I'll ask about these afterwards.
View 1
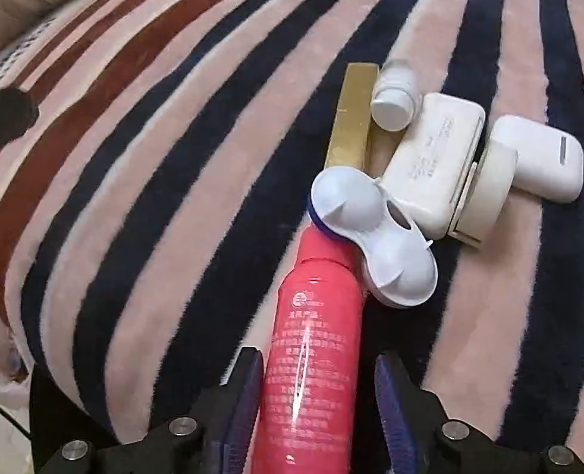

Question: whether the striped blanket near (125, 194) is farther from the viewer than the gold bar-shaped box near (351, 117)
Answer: yes

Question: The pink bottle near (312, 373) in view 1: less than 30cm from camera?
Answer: yes

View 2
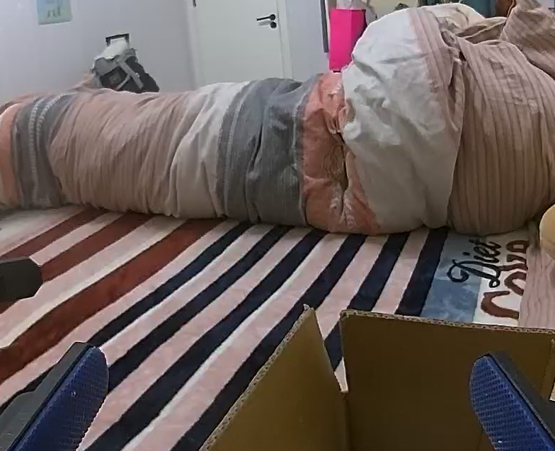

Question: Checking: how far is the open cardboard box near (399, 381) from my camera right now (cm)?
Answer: about 24.6cm

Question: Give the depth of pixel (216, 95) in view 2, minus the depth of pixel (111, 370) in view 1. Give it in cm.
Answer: 64.7cm

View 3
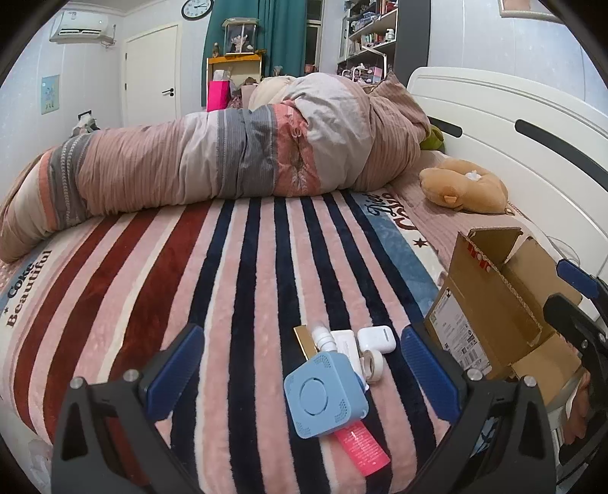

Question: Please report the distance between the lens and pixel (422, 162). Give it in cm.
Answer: about 70.9cm

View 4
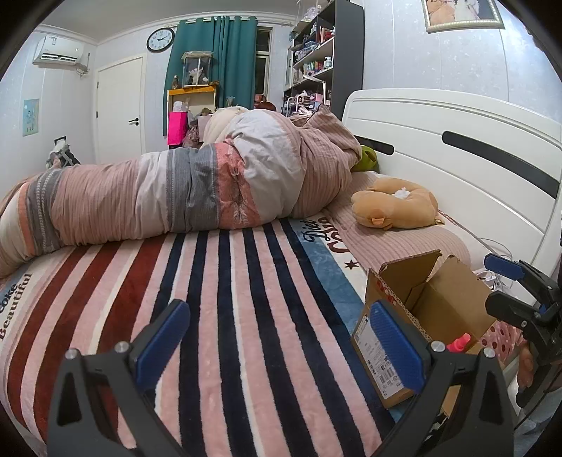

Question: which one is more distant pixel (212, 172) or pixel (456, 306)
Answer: pixel (212, 172)

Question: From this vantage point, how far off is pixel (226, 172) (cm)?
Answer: about 58.0cm

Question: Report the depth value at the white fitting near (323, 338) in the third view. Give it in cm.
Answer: about 27.7cm

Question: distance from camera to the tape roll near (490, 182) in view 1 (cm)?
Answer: about 11.7cm

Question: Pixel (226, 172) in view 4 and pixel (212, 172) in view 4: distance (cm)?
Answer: about 4.1cm

